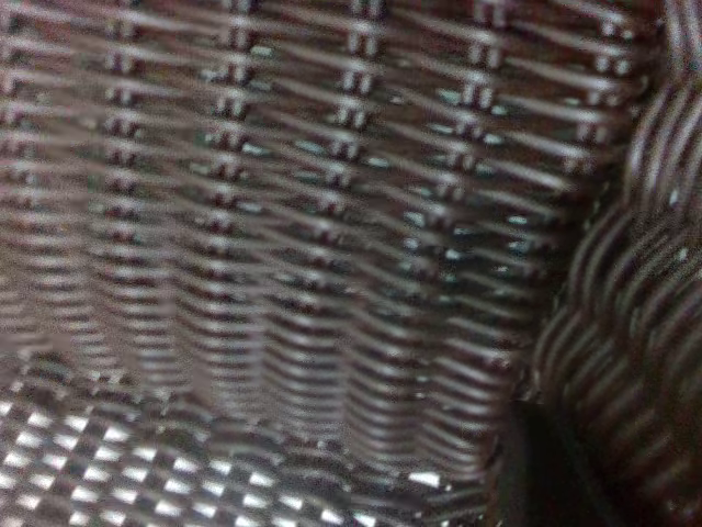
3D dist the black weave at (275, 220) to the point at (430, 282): 4.0 centimetres.
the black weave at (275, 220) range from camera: 16.1 centimetres.
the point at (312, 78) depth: 14.2 centimetres.
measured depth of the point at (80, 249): 17.9 centimetres.
